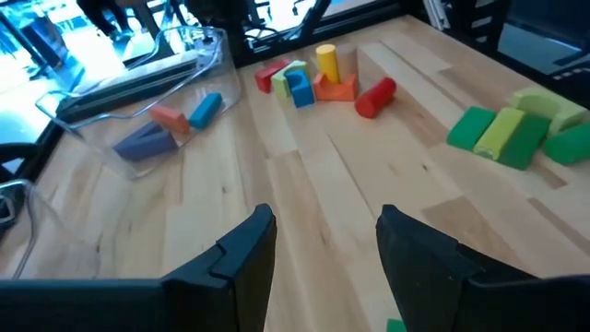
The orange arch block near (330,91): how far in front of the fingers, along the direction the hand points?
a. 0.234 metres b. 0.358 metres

b

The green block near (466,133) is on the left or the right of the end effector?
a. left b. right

b

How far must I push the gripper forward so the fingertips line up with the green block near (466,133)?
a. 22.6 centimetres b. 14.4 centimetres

a

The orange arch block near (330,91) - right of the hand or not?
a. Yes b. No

a

